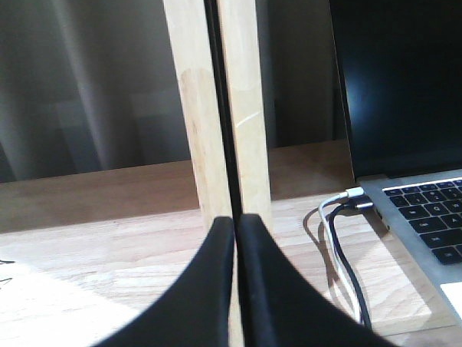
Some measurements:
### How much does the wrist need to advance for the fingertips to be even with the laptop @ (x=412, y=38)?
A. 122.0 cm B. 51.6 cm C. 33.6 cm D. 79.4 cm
C.

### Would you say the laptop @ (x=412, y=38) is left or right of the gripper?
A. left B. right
B.

